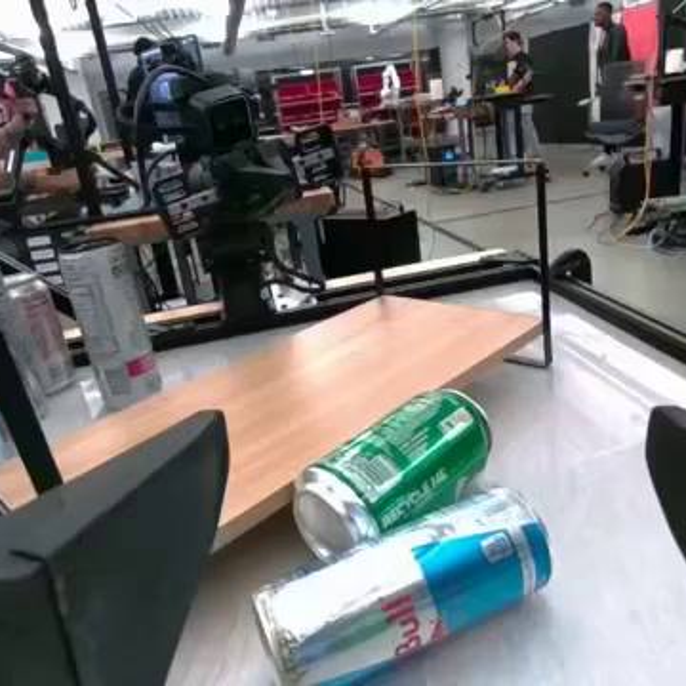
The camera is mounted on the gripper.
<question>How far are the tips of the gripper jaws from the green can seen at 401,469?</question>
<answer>24.4 centimeters</answer>
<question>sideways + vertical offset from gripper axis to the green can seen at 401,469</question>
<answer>0.1 centimeters to the right, then 13.3 centimeters down</answer>
